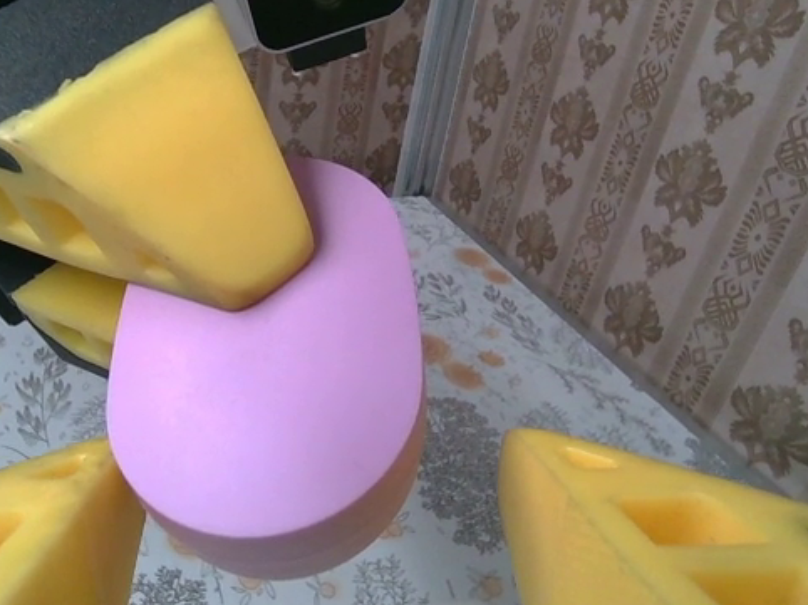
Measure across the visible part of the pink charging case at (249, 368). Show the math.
True span ≈ 3.9 cm
Edges: (110, 372), (423, 364)
Span in the image = √((423 − 110)² + (372 − 364)²) = 313 px
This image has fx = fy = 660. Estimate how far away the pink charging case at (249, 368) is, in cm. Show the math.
Distance = focal length × true span ÷ span in the image = 660 × 3.9 ÷ 313 = 8.2 cm
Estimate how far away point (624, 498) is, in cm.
7.0
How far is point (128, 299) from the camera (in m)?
0.089
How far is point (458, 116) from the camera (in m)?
0.836
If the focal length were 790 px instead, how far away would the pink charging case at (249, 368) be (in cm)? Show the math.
Distance = focal length × true span ÷ span in the image = 790 × 3.9 ÷ 313 = 9.8 cm
